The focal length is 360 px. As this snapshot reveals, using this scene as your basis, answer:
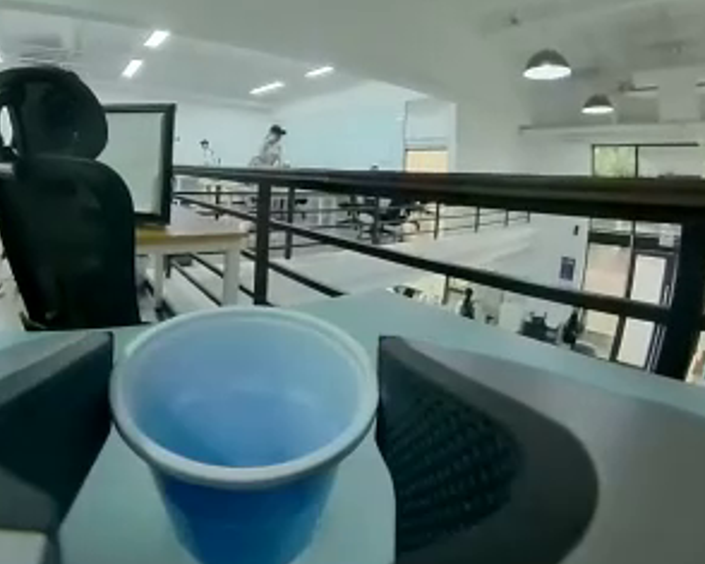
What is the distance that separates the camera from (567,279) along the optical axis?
7.325 metres

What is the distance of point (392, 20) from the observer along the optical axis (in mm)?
3712

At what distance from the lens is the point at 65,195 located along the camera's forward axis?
440 mm

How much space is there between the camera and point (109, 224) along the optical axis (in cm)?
43.3

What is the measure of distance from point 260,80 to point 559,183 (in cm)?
571.7

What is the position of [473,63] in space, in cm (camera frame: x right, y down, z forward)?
(205.5, -317.3, 504.4)

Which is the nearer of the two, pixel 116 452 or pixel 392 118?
pixel 116 452

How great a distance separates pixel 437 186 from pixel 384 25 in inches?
152.99

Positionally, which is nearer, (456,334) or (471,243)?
(456,334)

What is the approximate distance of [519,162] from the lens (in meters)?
7.009

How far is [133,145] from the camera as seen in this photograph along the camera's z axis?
109.1 cm

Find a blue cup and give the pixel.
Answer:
(245, 454)

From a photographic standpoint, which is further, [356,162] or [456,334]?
[356,162]

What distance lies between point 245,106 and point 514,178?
560.1cm

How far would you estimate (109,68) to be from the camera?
173.63 inches

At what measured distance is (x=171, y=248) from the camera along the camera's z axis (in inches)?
46.65

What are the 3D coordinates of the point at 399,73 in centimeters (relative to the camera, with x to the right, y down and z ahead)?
(70.5, -251.5, 412.3)

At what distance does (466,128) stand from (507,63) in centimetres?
166.5
